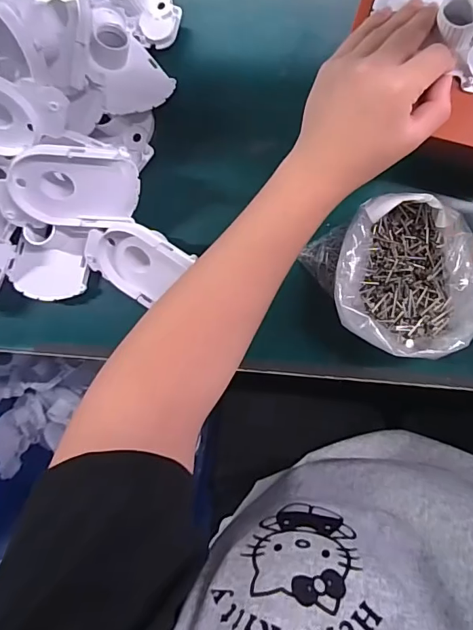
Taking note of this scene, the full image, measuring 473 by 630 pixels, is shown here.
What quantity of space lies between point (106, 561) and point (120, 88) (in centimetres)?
31.4

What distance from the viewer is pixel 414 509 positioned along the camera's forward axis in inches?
12.81

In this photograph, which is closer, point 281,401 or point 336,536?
point 336,536

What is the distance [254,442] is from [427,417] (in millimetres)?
206

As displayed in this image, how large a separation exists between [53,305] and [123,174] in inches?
5.34

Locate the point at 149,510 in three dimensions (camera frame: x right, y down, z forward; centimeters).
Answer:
(-4.1, 9.7, 26.7)

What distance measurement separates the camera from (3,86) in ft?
1.018

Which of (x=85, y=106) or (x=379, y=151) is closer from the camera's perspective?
(x=379, y=151)

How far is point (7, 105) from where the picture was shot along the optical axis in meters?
0.328

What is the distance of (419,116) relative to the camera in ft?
0.838

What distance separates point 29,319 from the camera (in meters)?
0.420

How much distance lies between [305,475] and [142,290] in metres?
0.198

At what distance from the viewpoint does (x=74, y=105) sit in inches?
13.69

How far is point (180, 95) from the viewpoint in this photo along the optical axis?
1.234ft

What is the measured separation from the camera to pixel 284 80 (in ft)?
1.200

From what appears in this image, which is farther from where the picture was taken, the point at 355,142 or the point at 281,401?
the point at 281,401

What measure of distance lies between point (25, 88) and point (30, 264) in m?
0.149

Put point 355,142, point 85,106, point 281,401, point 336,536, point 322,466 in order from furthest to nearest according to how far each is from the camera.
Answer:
1. point 281,401
2. point 322,466
3. point 85,106
4. point 336,536
5. point 355,142

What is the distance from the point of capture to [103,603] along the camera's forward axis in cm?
23.5

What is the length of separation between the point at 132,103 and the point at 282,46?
14.0 centimetres

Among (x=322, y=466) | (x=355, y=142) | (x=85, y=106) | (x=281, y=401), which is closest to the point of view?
(x=355, y=142)

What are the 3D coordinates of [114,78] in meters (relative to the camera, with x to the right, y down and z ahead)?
(-0.095, -0.191, 0.347)

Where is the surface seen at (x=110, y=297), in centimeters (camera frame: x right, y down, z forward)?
(-10.4, -2.2, 41.3)
